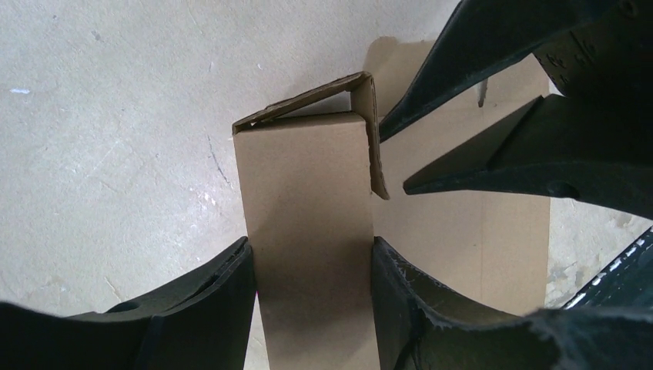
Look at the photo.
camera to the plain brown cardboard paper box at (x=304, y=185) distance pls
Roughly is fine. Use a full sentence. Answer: The depth of the plain brown cardboard paper box at (x=304, y=185) is 13 cm.
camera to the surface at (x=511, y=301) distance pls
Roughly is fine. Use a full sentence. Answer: The depth of the surface at (x=511, y=301) is 26 cm.
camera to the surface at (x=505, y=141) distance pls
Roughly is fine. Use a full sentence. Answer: The depth of the surface at (x=505, y=141) is 12 cm.
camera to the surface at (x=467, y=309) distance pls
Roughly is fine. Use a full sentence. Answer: The depth of the surface at (x=467, y=309) is 7 cm.
